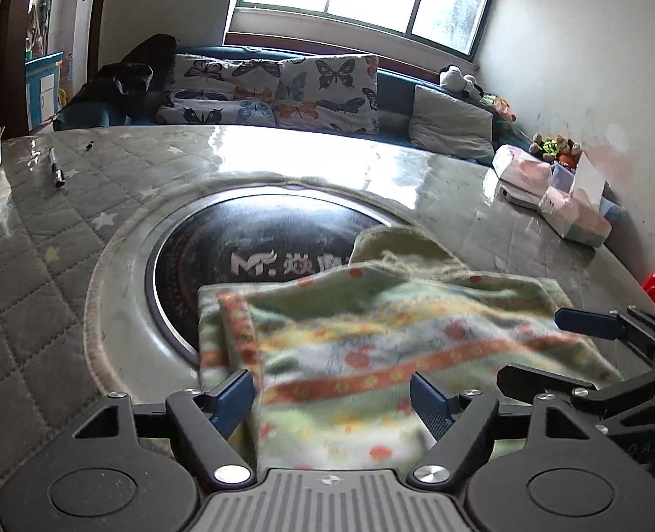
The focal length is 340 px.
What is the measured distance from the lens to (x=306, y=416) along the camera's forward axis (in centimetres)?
14.8

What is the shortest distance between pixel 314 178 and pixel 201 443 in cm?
35.5

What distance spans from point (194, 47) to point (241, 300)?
199.0 centimetres

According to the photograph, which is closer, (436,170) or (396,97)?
(436,170)

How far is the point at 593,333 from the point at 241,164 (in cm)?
39.8

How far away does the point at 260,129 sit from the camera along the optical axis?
1.665 ft

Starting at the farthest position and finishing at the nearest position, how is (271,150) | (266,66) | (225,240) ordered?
(266,66), (271,150), (225,240)

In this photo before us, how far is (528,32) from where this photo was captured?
183.1cm

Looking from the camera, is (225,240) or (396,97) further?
(396,97)

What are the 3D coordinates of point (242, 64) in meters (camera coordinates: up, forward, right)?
(1.067, 1.542, -0.446)

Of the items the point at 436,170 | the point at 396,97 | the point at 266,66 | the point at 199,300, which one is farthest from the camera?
the point at 396,97

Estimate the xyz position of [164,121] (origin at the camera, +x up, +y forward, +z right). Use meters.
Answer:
(0.709, 1.414, -0.780)

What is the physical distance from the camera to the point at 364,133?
1.81m

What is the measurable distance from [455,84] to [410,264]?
2220 millimetres

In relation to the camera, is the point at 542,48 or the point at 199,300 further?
the point at 542,48

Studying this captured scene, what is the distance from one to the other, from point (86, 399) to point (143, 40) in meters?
2.13

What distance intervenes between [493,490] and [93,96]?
5.085 feet

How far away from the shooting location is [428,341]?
0.634 ft

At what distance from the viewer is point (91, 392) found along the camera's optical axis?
0.468 feet

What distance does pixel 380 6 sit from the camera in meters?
2.17

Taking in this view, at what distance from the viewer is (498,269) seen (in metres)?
0.32

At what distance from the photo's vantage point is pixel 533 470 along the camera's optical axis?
0.158 feet

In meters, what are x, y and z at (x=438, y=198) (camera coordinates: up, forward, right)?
(0.092, 0.433, 0.146)
